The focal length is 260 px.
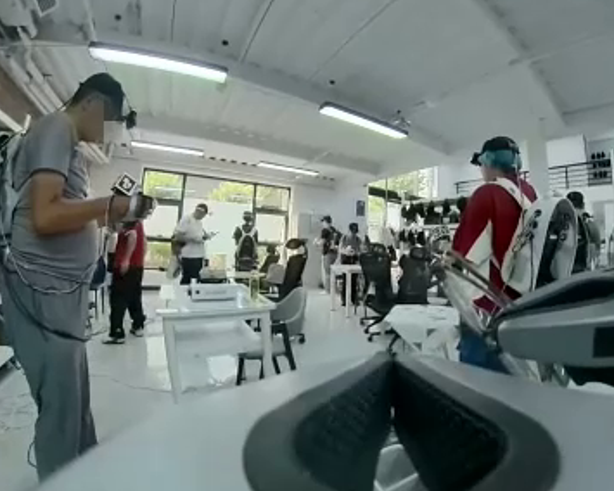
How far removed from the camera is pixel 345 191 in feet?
16.06

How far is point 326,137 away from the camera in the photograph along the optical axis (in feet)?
13.05

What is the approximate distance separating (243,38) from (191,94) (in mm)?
1314

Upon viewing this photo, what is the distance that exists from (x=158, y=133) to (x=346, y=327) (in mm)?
3941

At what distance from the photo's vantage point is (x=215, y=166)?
4925 mm

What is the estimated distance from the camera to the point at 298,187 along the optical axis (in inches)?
187.19

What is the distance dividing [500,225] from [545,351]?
0.98 meters

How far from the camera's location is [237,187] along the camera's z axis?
510.6cm

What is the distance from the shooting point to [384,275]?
10.199 feet

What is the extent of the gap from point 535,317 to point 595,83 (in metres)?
3.35

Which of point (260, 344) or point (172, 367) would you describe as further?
point (260, 344)

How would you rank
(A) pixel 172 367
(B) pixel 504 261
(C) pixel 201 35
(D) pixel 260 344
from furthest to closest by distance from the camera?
(C) pixel 201 35, (D) pixel 260 344, (A) pixel 172 367, (B) pixel 504 261

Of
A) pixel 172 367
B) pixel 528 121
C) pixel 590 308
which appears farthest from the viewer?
pixel 528 121

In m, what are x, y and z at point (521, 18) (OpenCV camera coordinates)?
(1.448, -1.698, 1.057)

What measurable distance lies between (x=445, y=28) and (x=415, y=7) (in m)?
0.31

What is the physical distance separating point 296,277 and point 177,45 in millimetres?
2530

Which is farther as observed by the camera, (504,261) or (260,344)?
(260,344)

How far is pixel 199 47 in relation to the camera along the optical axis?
6.966 ft

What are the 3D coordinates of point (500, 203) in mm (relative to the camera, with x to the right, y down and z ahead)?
(777, -167, 854)

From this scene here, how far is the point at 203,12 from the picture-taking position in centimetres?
167.9

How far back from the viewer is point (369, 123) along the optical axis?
8.727ft

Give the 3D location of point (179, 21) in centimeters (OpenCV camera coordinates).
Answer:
(-121.1, -181.1, 176.7)

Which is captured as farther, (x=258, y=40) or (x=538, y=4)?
(x=258, y=40)
